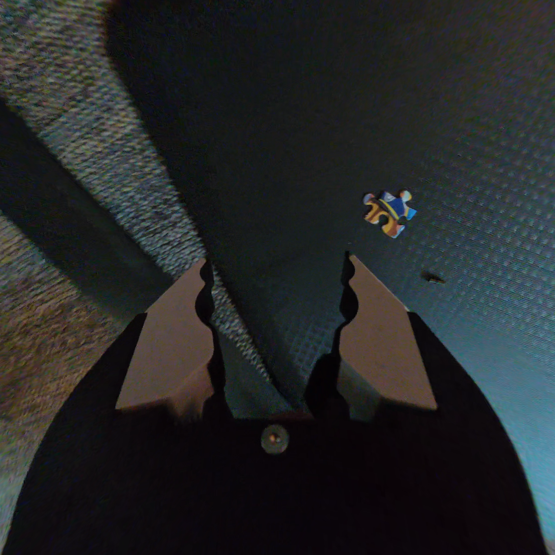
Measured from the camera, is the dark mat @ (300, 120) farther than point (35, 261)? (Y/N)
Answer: N
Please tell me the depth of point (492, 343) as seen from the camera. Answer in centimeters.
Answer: roughly 26.7 cm
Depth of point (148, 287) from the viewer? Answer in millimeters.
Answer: roughly 299 mm
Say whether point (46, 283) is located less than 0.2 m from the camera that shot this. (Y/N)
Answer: N
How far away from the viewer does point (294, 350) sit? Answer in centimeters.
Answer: roughly 30.2 cm
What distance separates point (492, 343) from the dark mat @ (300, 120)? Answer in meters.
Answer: roughly 0.327 m
